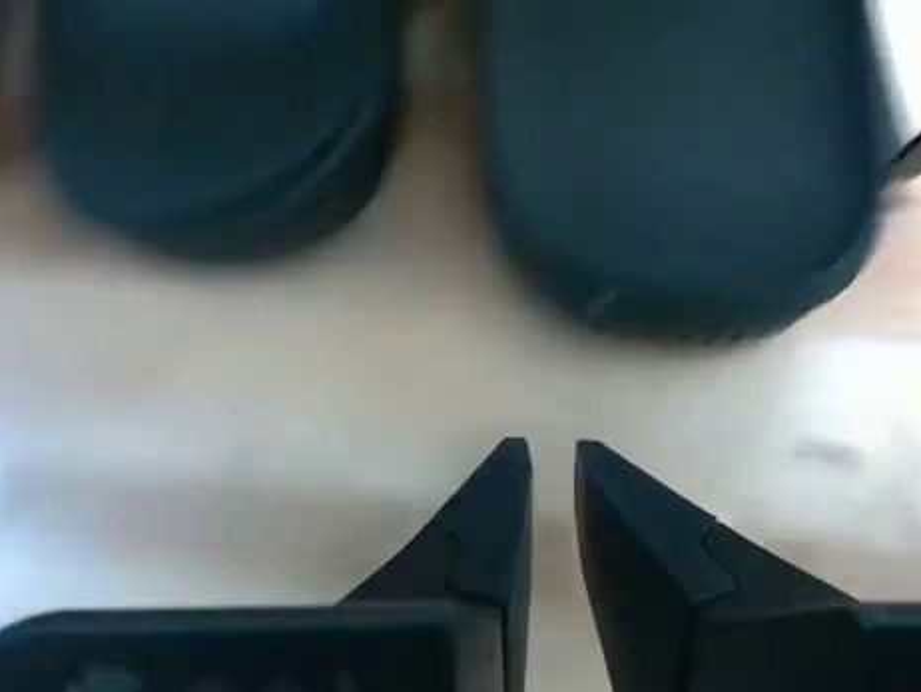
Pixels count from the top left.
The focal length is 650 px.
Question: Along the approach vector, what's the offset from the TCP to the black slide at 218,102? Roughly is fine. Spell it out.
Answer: Five centimetres

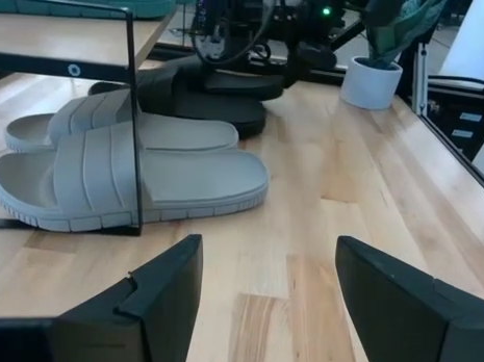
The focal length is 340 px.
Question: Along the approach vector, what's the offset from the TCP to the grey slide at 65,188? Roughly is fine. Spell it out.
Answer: Seventeen centimetres

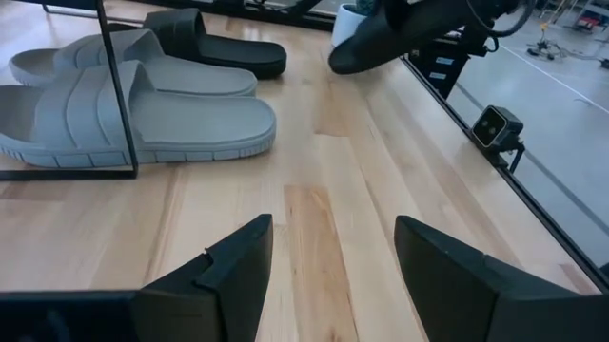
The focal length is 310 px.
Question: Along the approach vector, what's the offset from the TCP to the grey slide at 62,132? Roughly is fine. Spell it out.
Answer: Fourteen centimetres

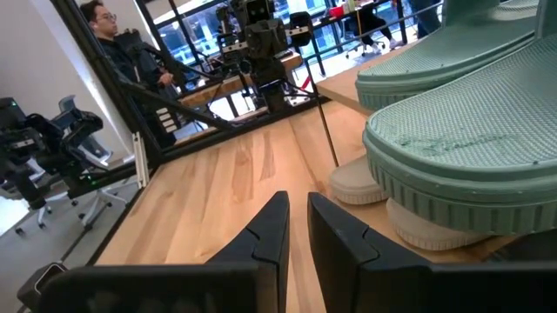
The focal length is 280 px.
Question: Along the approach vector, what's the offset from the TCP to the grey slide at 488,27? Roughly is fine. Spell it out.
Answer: Fifteen centimetres

